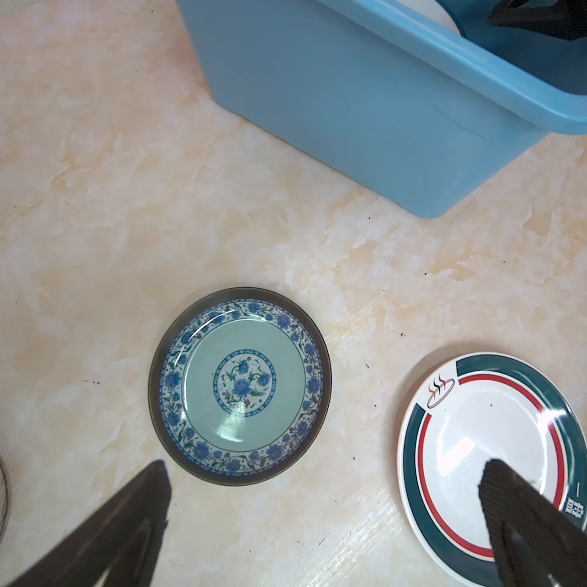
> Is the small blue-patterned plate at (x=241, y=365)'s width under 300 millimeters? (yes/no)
yes
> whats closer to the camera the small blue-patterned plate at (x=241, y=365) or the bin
The bin is closest.
